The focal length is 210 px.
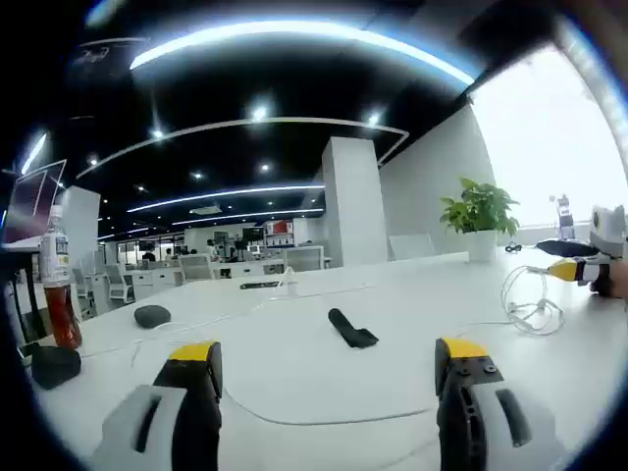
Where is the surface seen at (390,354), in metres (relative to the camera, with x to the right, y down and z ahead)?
(0.067, 0.108, 0.181)

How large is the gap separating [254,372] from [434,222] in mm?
2911

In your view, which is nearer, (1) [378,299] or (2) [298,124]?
(1) [378,299]

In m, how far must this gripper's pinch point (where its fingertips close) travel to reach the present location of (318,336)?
0.143

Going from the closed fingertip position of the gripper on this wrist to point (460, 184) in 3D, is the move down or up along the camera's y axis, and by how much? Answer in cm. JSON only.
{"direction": "up", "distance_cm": 79.6}

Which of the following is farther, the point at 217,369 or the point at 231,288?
the point at 231,288

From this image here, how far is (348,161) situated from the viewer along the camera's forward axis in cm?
273.0

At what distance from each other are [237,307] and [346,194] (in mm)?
2485

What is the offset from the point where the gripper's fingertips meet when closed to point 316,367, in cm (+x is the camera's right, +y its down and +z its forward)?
(-0.4, 6.4, 5.0)

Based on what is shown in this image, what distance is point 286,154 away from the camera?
350.0cm

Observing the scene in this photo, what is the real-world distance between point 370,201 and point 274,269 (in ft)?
5.117

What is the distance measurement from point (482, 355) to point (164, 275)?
2.888 meters

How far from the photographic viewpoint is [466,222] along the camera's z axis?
67.2 centimetres

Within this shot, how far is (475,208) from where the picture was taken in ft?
2.106

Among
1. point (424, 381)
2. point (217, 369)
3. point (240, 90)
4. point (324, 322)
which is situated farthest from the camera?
point (240, 90)

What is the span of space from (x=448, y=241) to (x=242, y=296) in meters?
2.563

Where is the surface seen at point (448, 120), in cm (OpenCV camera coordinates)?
(164.5, -166.0, 198.4)

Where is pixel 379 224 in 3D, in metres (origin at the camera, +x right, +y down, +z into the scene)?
(0.763, -0.308, 2.773)

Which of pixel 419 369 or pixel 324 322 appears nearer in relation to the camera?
pixel 419 369

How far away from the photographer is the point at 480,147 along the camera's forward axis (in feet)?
5.373

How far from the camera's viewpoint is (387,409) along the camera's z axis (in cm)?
10.3

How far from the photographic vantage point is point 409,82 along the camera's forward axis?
5.669ft

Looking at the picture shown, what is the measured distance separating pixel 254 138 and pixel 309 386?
11.748 ft

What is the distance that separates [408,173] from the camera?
299.6cm

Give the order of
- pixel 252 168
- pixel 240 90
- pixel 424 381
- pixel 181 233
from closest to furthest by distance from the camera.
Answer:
pixel 424 381
pixel 240 90
pixel 252 168
pixel 181 233

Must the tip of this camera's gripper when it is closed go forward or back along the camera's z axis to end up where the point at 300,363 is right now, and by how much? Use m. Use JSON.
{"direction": "forward", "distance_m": 0.059}

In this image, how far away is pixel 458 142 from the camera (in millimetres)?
1930
